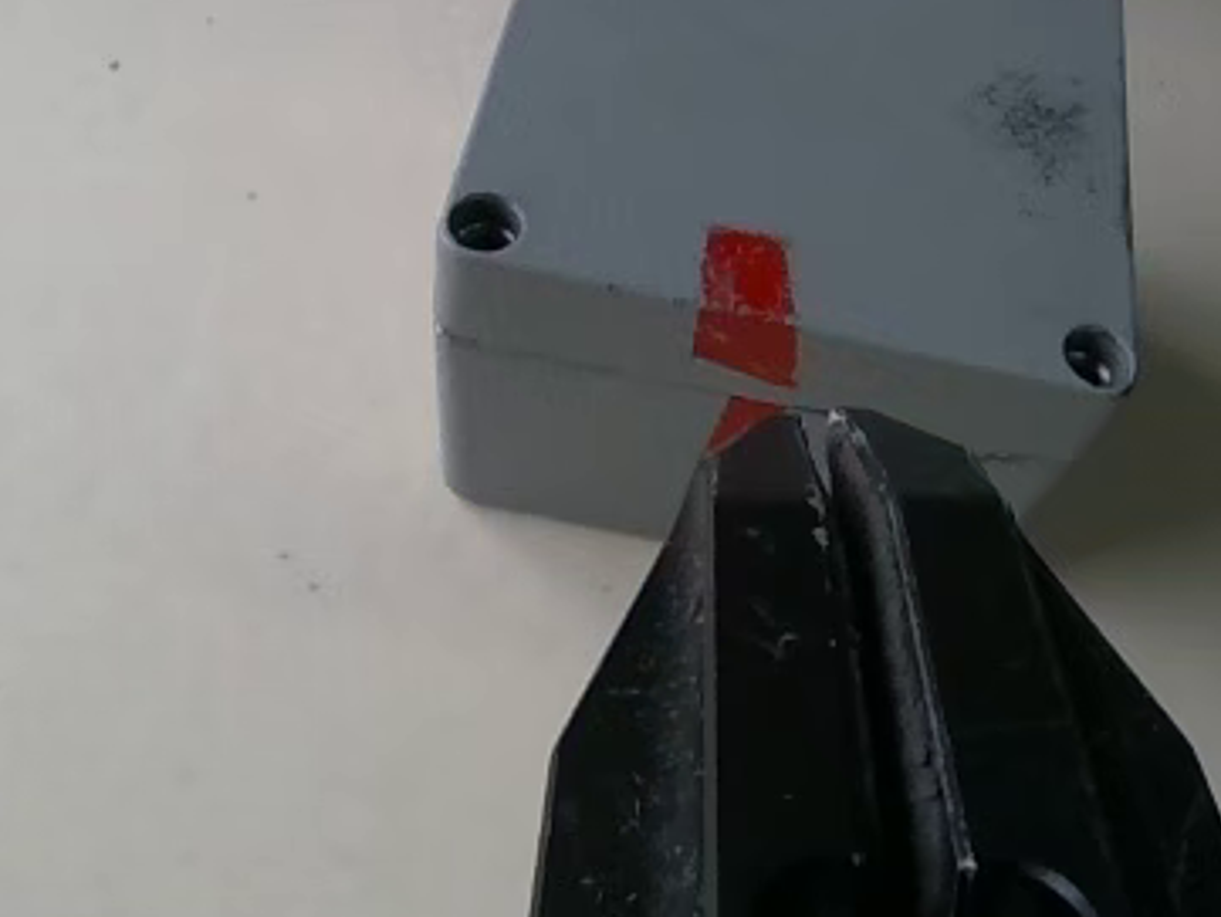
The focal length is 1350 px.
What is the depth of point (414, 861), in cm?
16.1
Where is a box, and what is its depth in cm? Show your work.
Pixel: (796, 157)
Edge pixels: (463, 154), (1132, 295)
Apparent size = sqrt((1132 - 463)^2 + (295 - 154)^2) = 684 px
Real size: about 7.5 cm
Depth = focal length * real size / apparent size = 1350 * 7.5 / 684 = 14.8 cm
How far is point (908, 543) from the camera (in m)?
0.074
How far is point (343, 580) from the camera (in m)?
0.177
